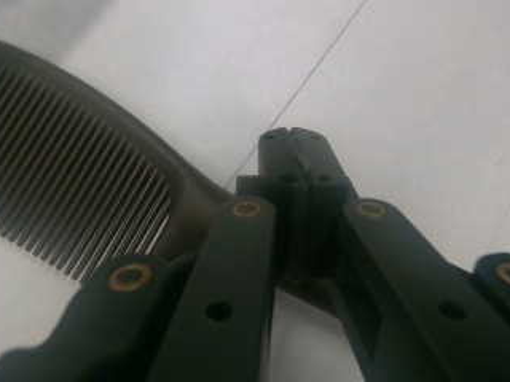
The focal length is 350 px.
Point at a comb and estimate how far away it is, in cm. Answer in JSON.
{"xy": [51, 167], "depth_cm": 10.5}
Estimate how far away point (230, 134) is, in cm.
11.8
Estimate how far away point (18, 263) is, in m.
0.102
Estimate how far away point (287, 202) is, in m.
0.082
